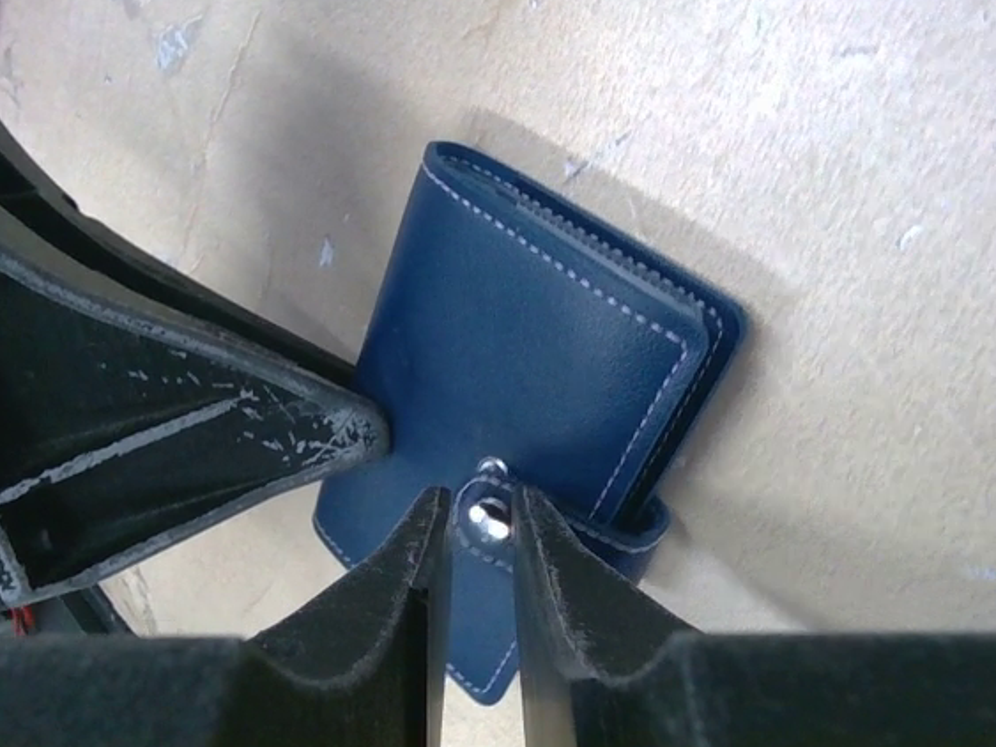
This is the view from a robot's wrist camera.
### How far is the card holder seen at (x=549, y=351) beyond where the jaws currently end, along the gripper axis? A rough figure will do.
21 mm

### Does the card holder appear on the left or right relative to the tool tip?
right

